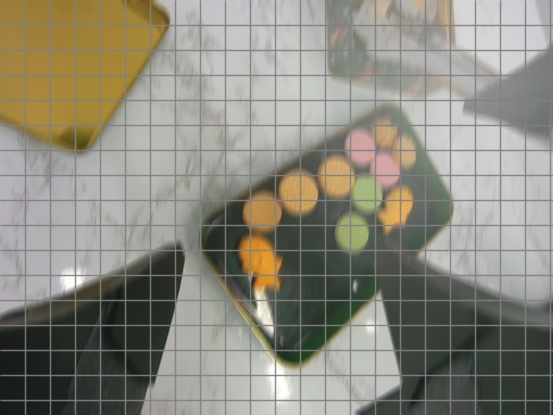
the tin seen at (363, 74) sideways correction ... 10.4 cm to the right.
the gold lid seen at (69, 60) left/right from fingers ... 19.4 cm to the left.
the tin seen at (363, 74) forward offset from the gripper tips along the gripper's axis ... 31.3 cm.
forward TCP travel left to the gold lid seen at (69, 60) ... 22.2 cm.
